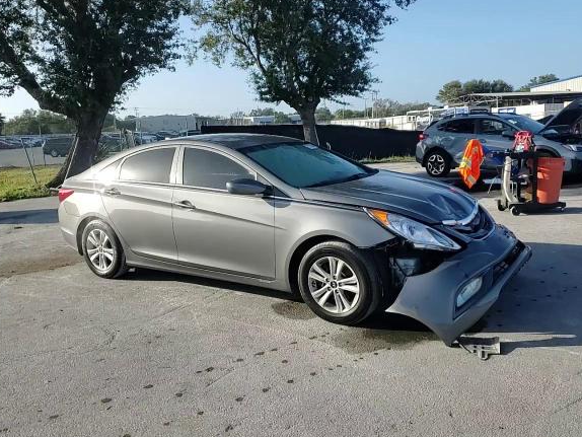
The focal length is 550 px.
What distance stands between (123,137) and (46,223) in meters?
14.3

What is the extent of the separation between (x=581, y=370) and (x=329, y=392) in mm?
1602

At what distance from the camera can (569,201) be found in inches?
384

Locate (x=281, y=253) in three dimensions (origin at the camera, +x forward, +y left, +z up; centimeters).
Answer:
(455, 8, -30)

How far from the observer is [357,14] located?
848 inches

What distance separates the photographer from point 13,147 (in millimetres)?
35056

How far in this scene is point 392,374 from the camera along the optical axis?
11.6 feet

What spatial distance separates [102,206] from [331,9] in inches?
699

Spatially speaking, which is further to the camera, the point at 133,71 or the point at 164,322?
the point at 133,71

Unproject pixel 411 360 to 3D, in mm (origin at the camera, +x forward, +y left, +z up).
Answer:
(3717, -817, -965)

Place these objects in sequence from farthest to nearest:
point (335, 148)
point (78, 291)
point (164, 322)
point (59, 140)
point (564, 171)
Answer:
point (59, 140) > point (335, 148) > point (564, 171) > point (78, 291) > point (164, 322)

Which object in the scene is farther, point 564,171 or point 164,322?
point 564,171

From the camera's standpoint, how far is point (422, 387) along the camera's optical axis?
11.0 ft

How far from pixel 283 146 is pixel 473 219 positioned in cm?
201

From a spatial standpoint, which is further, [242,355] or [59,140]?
[59,140]

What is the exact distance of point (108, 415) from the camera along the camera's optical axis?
321 centimetres

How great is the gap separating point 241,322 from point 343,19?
19448 millimetres

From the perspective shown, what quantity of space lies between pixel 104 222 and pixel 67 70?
485 inches

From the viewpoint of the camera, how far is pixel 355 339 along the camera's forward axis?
4119 mm

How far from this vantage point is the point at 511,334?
4.02m

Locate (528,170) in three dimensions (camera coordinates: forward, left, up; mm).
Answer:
(8740, -3797, 761)

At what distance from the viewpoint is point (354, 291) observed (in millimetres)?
4187

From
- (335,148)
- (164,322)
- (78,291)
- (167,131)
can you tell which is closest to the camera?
(164,322)
